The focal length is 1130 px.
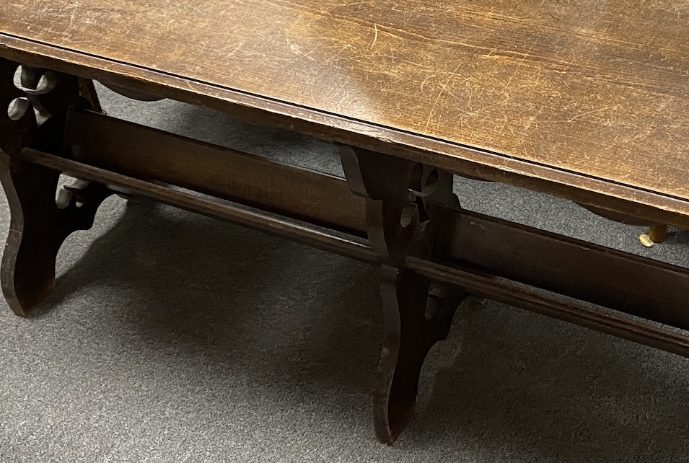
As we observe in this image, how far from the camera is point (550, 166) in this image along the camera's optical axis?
1.11 meters

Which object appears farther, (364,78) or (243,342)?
(243,342)

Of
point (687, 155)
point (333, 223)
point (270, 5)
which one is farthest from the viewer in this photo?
point (333, 223)

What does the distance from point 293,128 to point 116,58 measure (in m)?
0.26

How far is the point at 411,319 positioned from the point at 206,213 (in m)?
0.35

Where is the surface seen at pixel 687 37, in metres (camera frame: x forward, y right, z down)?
(1.23, 0.38, -0.22)

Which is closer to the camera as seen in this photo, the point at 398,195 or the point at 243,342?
the point at 398,195

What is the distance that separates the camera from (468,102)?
1.20 metres

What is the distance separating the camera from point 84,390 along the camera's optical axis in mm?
1779

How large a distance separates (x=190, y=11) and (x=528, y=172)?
505 mm

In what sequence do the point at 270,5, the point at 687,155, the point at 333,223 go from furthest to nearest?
the point at 333,223 > the point at 270,5 > the point at 687,155

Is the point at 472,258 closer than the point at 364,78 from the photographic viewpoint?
No

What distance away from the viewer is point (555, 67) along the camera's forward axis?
48.0 inches

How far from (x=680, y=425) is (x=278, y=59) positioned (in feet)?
2.51

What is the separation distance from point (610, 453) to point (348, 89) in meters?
0.66

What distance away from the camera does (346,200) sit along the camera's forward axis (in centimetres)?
164

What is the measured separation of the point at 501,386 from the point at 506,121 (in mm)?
607

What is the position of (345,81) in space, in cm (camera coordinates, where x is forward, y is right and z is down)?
(126, 0, -17)

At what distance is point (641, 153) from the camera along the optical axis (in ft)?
3.61

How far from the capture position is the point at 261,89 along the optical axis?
1.26 metres

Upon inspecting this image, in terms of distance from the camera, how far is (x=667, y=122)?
1.13 meters

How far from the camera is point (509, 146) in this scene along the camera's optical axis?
113 cm

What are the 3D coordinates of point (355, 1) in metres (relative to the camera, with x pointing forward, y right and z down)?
(1.36, 0.01, -0.28)
